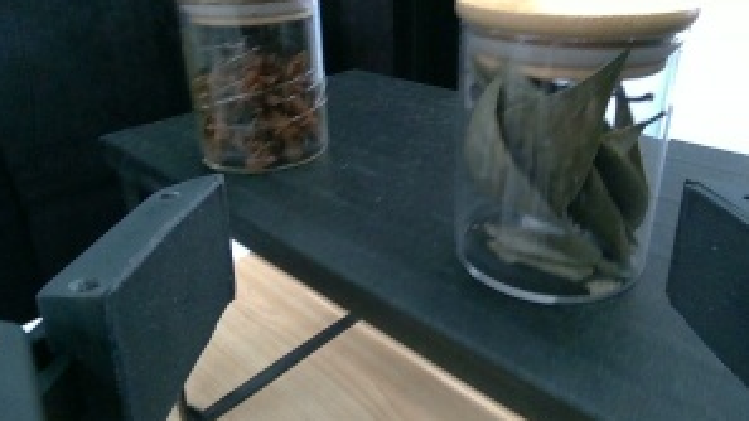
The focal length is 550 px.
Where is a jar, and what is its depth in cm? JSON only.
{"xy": [568, 59], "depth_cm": 13.8}
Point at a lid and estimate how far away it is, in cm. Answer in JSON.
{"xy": [530, 11], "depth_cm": 13.9}
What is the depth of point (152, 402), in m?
0.072
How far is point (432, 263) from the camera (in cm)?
18.6
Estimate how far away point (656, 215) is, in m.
0.215
